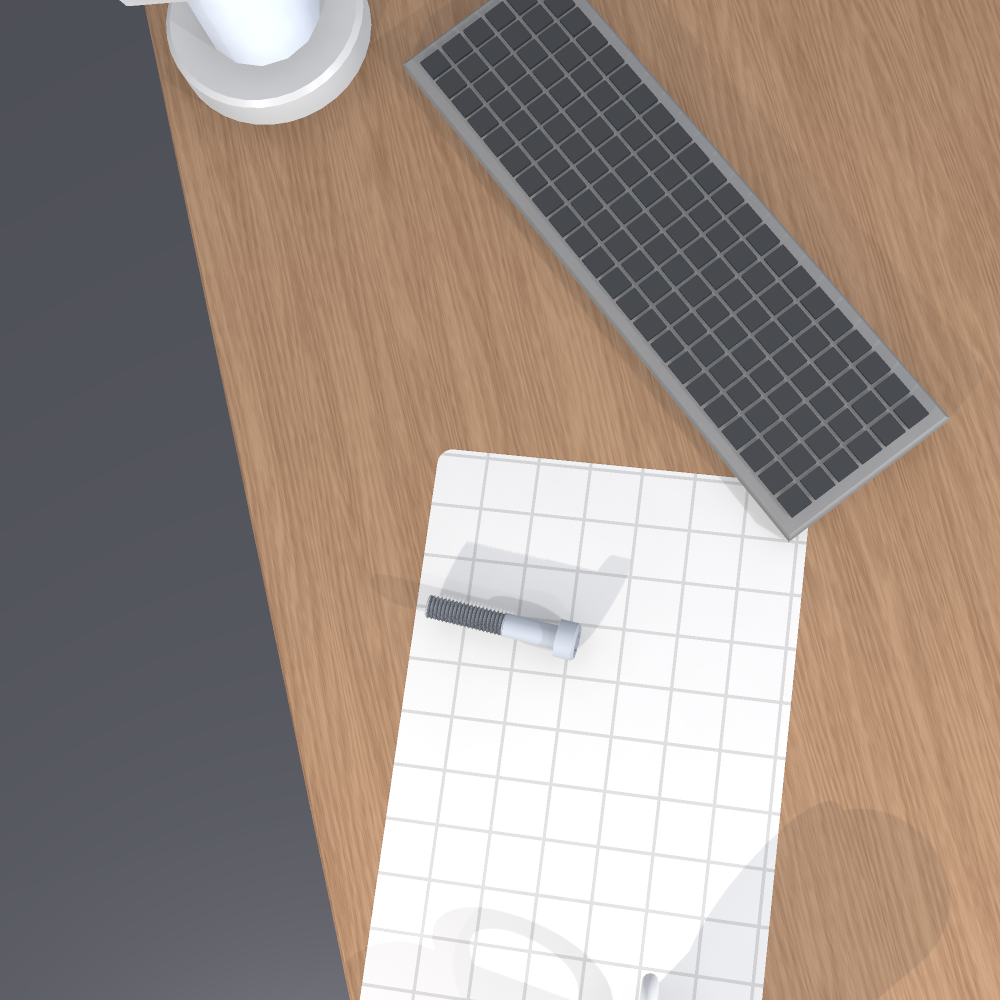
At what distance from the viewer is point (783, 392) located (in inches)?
41.65

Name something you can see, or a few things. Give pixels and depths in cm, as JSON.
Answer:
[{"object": "keyboard", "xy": [678, 254], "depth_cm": 108.8}]

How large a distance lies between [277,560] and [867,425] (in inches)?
15.79

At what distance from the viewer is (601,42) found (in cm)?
112.8

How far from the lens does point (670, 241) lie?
1093 millimetres

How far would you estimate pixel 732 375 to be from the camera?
106.5cm

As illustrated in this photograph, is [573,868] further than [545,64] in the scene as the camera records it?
No

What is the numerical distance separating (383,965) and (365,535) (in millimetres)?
279

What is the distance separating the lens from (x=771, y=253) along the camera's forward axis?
3.541 ft

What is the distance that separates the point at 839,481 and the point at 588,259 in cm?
22.5

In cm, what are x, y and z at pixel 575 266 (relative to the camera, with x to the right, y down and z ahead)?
(5.1, -15.8, 109.8)

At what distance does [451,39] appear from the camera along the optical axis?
1143 mm

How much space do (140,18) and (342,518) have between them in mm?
1127

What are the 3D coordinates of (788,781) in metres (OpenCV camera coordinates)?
(0.182, 0.177, 1.022)

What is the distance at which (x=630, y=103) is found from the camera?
3.665 ft

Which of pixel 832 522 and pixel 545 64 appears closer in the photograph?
pixel 832 522

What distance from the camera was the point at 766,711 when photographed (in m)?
1.033

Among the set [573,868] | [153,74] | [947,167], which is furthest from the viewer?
[153,74]
